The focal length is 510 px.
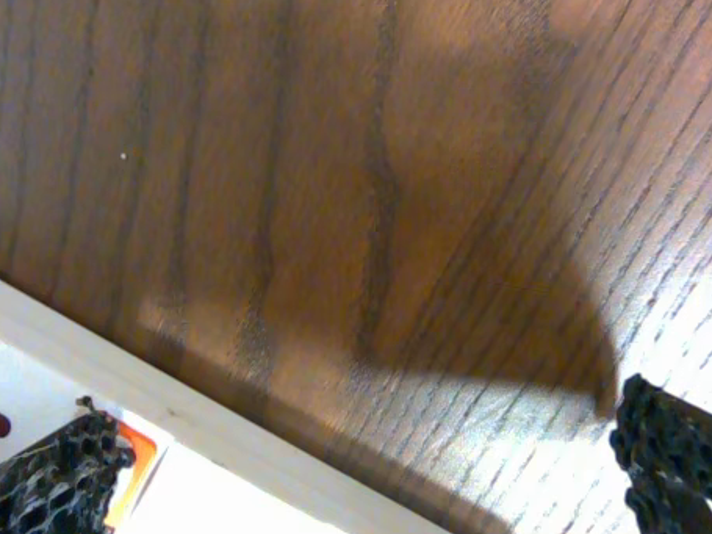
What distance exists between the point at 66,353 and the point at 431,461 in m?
0.080

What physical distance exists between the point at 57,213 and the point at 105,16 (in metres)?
0.043

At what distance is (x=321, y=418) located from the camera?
111 millimetres

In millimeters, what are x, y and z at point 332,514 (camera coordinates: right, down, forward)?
(-5, 49, 101)

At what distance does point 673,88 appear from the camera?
8.5cm

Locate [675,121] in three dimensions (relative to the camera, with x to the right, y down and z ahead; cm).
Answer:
(5.4, -2.5, 8.6)

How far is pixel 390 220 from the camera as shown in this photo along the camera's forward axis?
0.321ft

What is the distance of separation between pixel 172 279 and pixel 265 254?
0.072 ft

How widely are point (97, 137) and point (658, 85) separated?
106 millimetres

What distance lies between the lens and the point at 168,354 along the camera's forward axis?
113mm

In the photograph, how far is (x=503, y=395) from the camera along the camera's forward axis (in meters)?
0.103

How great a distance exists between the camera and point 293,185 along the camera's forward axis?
0.326ft

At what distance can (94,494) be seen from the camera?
0.092 m

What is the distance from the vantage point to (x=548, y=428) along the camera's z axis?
10.3cm

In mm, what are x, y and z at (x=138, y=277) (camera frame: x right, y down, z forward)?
(-48, 2, 110)

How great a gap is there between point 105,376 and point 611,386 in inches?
3.99

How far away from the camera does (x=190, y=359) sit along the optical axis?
113 millimetres

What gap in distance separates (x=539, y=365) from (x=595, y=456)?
0.89 inches
